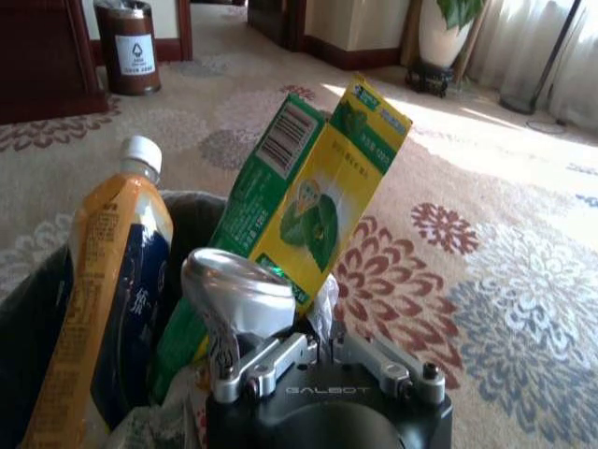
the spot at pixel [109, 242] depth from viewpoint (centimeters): 16.7
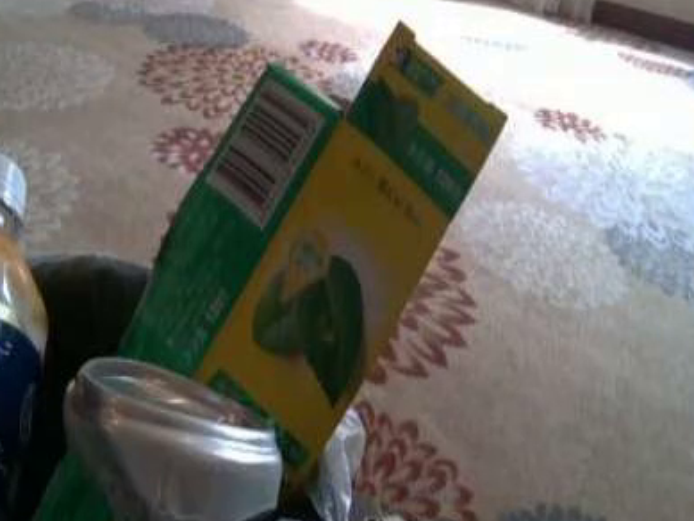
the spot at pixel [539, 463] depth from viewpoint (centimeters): 77.4
